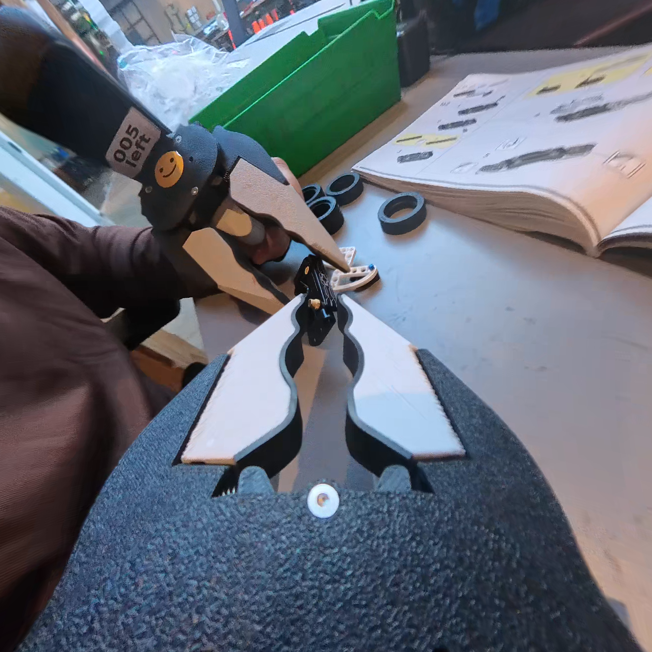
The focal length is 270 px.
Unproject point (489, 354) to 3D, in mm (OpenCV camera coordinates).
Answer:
(98, 17, 164)

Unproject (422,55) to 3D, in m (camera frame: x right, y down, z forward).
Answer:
(0.139, -0.388, 0.392)

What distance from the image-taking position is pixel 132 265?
0.335m

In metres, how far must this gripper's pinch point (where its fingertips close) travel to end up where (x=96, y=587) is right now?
0.128

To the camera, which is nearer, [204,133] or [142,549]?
[142,549]

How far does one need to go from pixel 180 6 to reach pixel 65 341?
6.912m

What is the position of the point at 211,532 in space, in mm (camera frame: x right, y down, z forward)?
(-20, 36, 47)

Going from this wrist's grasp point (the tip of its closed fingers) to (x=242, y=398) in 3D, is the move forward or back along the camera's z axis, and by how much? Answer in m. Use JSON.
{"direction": "back", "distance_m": 0.075}

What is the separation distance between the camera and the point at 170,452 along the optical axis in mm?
64

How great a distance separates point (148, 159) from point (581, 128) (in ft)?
0.995

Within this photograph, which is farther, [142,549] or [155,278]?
[155,278]

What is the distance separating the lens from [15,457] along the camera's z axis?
0.172 metres

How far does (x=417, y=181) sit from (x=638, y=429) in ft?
0.748

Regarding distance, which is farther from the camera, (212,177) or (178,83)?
(178,83)

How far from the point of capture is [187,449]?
0.211ft

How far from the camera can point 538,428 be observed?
0.136 m

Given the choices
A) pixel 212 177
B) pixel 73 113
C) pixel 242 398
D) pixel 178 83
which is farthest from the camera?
pixel 178 83

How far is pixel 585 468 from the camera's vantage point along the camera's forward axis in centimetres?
12.2

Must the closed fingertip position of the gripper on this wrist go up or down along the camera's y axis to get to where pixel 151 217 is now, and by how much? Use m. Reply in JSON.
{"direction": "up", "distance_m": 0.062}

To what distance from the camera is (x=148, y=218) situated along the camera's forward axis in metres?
0.193

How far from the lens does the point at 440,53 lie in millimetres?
417

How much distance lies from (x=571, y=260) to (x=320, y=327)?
167mm

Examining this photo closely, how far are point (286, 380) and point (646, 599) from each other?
0.497 ft

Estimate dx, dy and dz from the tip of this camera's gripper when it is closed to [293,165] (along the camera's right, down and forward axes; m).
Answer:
(-0.046, -0.213, 0.234)

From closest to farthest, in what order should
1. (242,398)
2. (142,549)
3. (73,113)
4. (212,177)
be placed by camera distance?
(142,549), (242,398), (73,113), (212,177)

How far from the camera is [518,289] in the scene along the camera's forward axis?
178 mm

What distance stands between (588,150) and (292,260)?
0.242 meters
